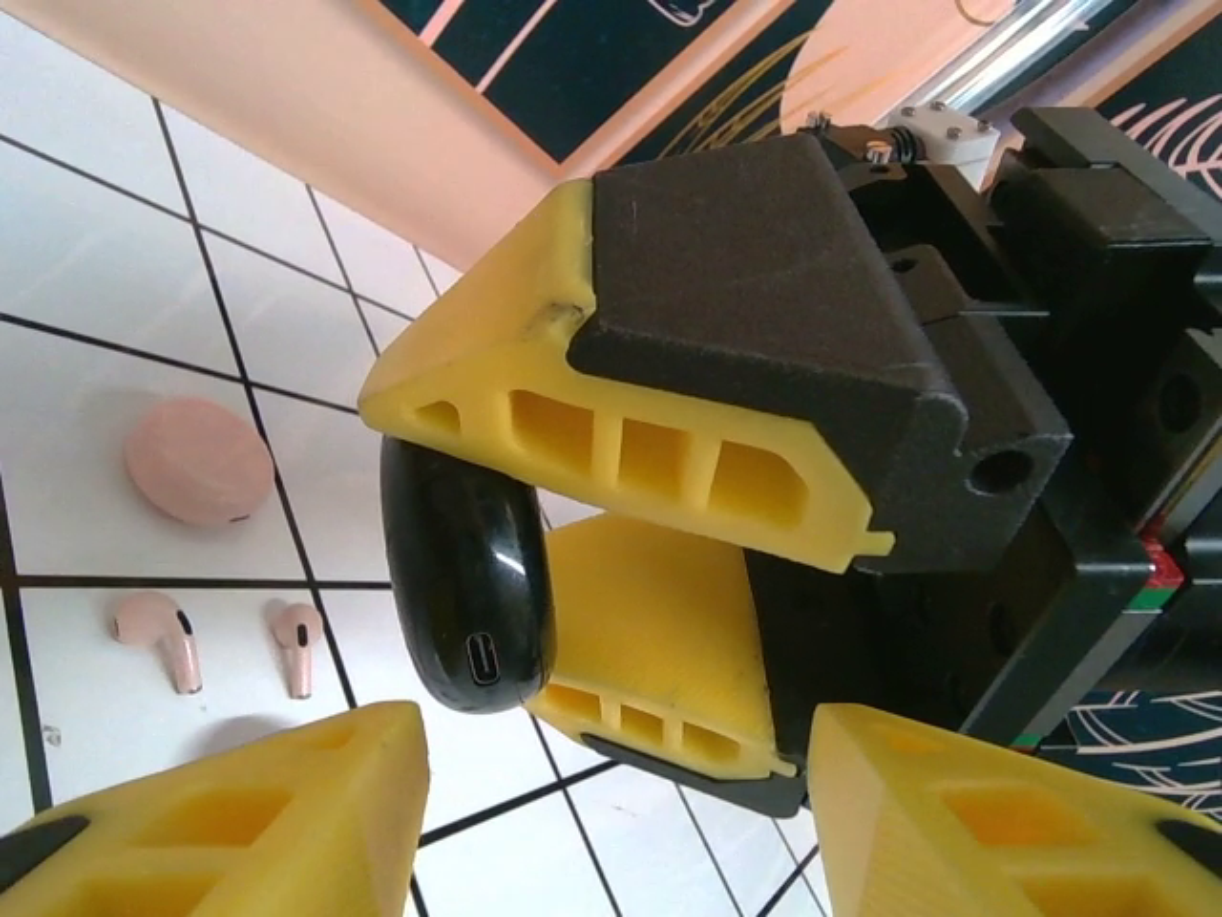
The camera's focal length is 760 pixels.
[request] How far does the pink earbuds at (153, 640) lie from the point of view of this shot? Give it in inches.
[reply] I'd estimate 8.7 inches.
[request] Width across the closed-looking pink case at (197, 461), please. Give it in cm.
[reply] Around 4.7 centimeters, I'd say.
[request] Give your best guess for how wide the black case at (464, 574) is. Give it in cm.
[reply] Somewhere near 2.0 centimeters.
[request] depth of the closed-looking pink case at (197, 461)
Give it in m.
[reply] Around 0.254 meters.
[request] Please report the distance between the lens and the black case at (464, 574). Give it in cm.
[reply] I'd say 9.1 centimeters.
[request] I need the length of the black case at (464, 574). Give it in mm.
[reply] Around 34 millimeters long.
